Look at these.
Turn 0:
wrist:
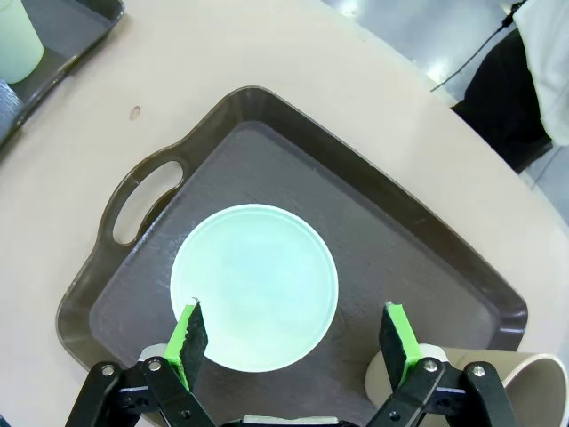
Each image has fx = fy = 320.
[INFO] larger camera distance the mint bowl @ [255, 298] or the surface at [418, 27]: surface at [418, 27]
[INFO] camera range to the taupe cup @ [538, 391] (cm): 13.6
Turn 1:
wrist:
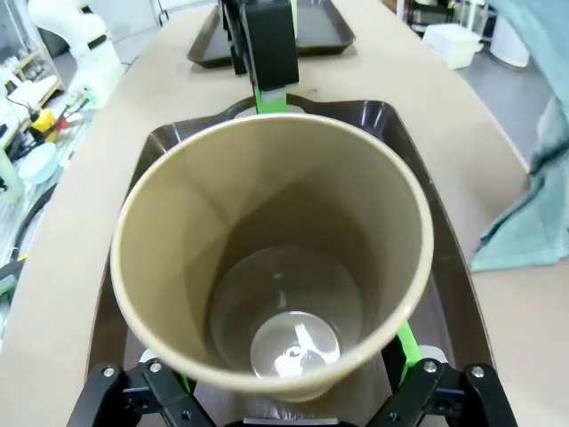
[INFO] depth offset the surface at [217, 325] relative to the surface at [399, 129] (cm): -15.8
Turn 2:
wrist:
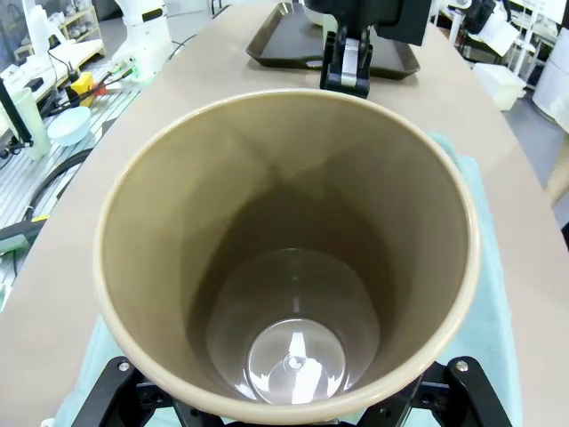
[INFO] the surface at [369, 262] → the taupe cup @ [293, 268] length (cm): 4.1
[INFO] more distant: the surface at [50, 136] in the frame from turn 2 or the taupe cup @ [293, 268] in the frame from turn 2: surface at [50, 136] in the frame from turn 2
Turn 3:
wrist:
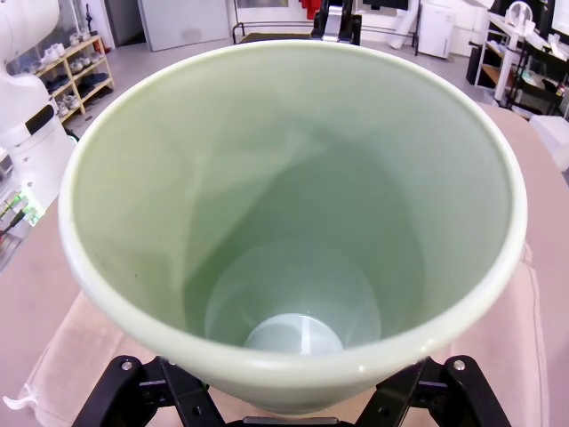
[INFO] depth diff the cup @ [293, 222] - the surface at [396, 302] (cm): 2.2
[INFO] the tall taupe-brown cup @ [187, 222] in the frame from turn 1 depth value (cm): 12.6
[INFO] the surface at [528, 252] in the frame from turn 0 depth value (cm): 31.3
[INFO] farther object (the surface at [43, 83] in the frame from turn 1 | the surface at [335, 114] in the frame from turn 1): surface at [43, 83] in the frame from turn 1
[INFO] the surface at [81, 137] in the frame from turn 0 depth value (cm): 26.1
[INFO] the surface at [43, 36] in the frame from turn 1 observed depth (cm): 329.1
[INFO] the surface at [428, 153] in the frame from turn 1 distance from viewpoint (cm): 31.9
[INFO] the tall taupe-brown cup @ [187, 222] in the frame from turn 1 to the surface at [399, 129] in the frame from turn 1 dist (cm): 26.2
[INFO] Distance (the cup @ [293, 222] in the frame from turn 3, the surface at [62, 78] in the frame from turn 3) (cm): 312.1
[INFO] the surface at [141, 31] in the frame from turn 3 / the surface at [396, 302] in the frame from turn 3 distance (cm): 533.8
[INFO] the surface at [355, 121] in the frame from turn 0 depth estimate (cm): 30.6
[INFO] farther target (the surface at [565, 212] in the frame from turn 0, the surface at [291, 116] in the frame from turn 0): surface at [565, 212] in the frame from turn 0
